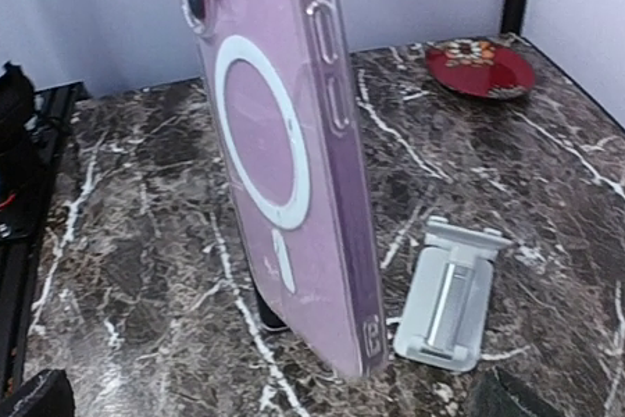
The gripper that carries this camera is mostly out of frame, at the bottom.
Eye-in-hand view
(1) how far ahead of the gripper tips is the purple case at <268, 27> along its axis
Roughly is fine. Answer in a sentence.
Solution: The axial distance from the jaws to the purple case at <268, 27> is 5cm.
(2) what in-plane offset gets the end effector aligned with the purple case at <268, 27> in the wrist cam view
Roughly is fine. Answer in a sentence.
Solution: Aiming the tool tip at the purple case at <268, 27> without moving forward requires 0cm to the left and 7cm up.
